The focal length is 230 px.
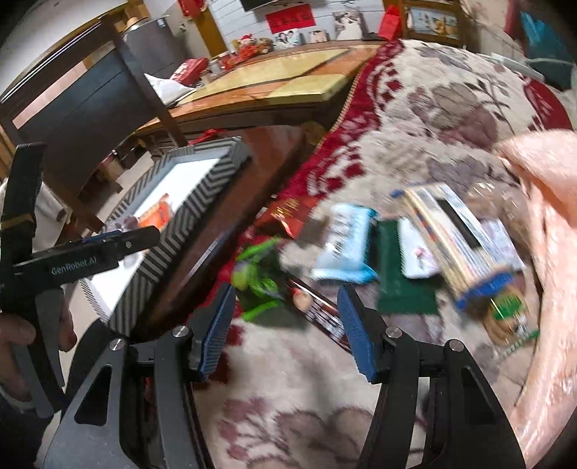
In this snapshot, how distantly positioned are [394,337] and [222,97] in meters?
0.84

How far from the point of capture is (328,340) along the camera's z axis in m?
0.16

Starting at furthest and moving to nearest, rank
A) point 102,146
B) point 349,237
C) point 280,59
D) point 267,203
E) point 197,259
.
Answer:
1. point 280,59
2. point 102,146
3. point 267,203
4. point 197,259
5. point 349,237

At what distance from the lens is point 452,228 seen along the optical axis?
141 millimetres

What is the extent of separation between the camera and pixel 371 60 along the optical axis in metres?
0.36

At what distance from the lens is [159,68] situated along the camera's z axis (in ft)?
5.68

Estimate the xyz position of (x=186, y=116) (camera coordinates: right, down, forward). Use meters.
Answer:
(-0.403, -0.471, 0.743)

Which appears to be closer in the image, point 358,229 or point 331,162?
point 358,229

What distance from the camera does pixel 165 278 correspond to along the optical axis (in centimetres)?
24.0

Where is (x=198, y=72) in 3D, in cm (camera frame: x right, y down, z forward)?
(-61.7, -112.7, 118.1)

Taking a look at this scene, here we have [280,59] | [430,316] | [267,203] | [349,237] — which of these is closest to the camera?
[430,316]

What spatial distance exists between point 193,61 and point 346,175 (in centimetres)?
169.1

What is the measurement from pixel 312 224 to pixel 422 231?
0.11 meters

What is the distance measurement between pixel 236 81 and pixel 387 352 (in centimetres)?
107.1

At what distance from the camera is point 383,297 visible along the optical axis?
0.15 metres

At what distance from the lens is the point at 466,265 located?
119mm

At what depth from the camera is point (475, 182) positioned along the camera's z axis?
0.21m

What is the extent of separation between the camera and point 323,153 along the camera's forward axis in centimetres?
33.2

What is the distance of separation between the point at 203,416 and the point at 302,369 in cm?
10.5

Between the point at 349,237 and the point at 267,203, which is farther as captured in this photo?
the point at 267,203

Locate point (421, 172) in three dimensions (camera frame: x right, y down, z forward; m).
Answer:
(0.165, -0.077, 0.238)

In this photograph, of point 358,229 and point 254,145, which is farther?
point 254,145

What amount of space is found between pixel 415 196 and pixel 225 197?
0.23m
